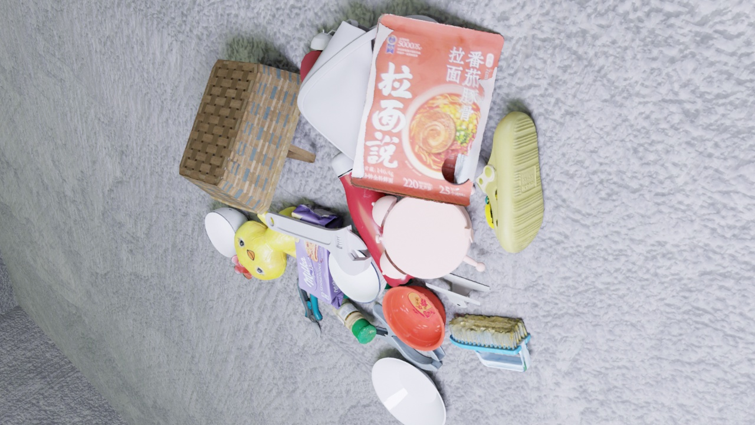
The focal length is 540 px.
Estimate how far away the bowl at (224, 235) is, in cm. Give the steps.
Edge pixels: (227, 207), (228, 257)
True span across the view ≈ 11.3 cm
Apparent span = √((228 − 227)² + (257 − 207)²) = 50 px
Distance from the camera = focal length × true span / apparent span = 540 × 11.3 / 50 = 122.0 cm
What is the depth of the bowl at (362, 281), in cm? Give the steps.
Edge pixels: (331, 277), (383, 277)
True span across the view ≈ 9.4 cm
Apparent span = 383 − 331 = 52 px
Distance from the camera = focal length × true span / apparent span = 540 × 9.4 / 52 = 97.6 cm
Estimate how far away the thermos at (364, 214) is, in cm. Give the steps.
Edge pixels: (341, 152), (394, 286)
True span across the view ≈ 24.0 cm
Apparent span = √((394 − 341)² + (286 − 152)²) = 144 px
Distance from the camera = focal length × true span / apparent span = 540 × 24.0 / 144 = 90.0 cm
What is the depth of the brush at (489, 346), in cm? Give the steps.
Edge pixels: (449, 330), (530, 338)
True span across the view ≈ 13.3 cm
Apparent span = √((530 − 449)² + (338 − 330)²) = 81 px
Distance from the camera = focal length × true span / apparent span = 540 × 13.3 / 81 = 88.7 cm
